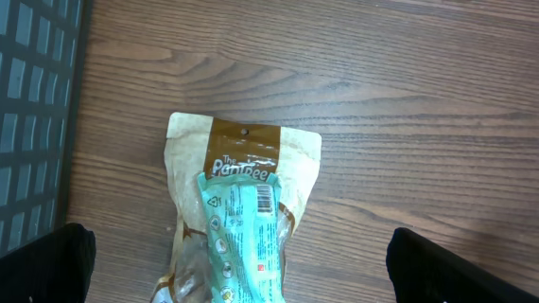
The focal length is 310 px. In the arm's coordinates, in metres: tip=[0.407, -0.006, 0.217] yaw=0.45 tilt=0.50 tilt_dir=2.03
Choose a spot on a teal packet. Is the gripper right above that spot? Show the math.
Teal packet: pixel (239, 197)
Where the gripper would land: (237, 179)
Error right in the picture ~ 0.003 m
Error up in the picture ~ -0.015 m
Picture right, in the arm's axes = (cos(yaw), sin(yaw)) = (cos(0.45), sin(0.45)) = (0.900, 0.435)
Picture up, in the arm's axes = (-sin(yaw), cos(yaw)) = (-0.435, 0.900)
Move = error right * picture right + error up * picture up = 0.003 * (0.900, 0.435) + (-0.015) * (-0.435, 0.900) = (0.009, -0.012) m
Target = tip + move = (0.407, -0.006) + (0.009, -0.012) = (0.416, -0.018) m
Length of the move = sqrt(0.009**2 + (-0.012)**2) = 0.015 m
Lined up (within 0.02 m)? 0.015 < 0.02, so yes
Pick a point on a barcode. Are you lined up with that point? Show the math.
Barcode: pixel (265, 188)
Where the gripper would land: (237, 179)
Error right in the picture ~ 0.025 m
Error up in the picture ~ -0.008 m
Picture right, in the arm's axes = (cos(yaw), sin(yaw)) = (cos(0.45), sin(0.45)) = (0.900, 0.435)
Picture up, in the arm's axes = (-sin(yaw), cos(yaw)) = (-0.435, 0.900)
Move = error right * picture right + error up * picture up = 0.025 * (0.900, 0.435) + (-0.008) * (-0.435, 0.900) = (0.026, 0.004) m
Target = tip + move = (0.407, -0.006) + (0.026, 0.004) = (0.433, -0.002) m
Length of the move = sqrt(0.026**2 + 0.004**2) = 0.026 m
Lined up (within 0.02 m)? 0.026 >= 0.02, so no
